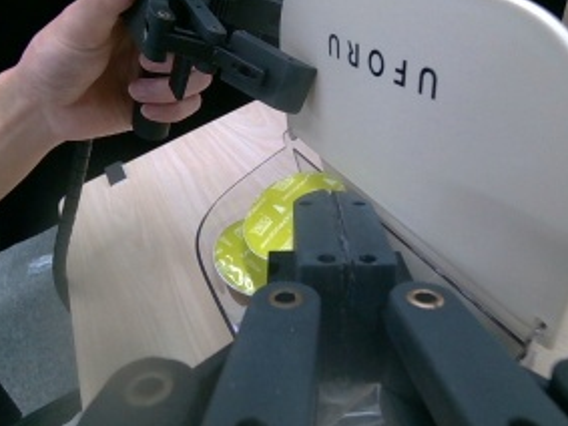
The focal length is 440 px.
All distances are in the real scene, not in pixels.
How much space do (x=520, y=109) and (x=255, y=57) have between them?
0.115 metres

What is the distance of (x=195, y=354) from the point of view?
0.999 ft

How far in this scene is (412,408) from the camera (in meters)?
0.071

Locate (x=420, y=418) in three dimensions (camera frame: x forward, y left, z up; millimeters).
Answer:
(69, -21, -32)

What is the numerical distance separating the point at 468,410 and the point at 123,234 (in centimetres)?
42.0

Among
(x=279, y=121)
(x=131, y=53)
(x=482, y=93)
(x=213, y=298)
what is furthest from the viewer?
(x=279, y=121)

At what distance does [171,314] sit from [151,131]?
0.463ft

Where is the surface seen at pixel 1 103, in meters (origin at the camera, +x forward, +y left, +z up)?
(0.259, 0.169, 0.065)

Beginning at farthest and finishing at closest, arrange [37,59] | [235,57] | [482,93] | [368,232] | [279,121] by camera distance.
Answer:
[279,121] > [37,59] > [235,57] > [482,93] > [368,232]

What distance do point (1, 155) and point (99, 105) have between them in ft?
0.236

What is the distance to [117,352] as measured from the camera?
32.5 cm

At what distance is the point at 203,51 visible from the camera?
0.614ft

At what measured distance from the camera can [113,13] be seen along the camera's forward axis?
0.718 feet

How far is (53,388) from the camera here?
1.179m

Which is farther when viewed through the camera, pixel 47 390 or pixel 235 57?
pixel 47 390

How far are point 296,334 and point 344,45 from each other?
13.3cm

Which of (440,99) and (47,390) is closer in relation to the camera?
(440,99)

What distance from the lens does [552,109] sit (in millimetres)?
98

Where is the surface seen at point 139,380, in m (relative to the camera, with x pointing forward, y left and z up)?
(0.058, 0.019, -0.022)

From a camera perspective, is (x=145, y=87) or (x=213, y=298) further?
(x=213, y=298)

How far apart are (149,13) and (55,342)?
1364mm

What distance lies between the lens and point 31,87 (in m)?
0.248

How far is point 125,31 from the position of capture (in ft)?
0.795
